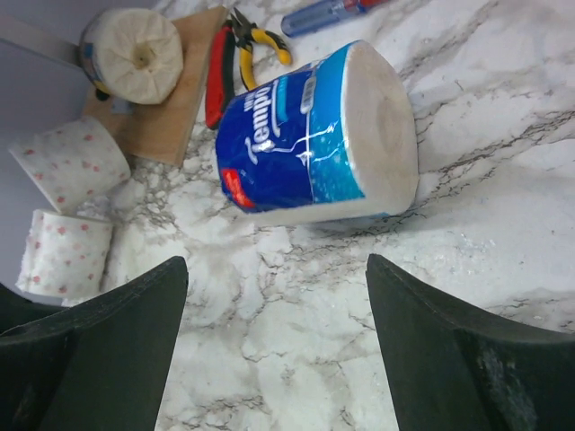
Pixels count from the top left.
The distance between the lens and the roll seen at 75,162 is 0.486m.
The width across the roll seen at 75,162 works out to 0.116m.
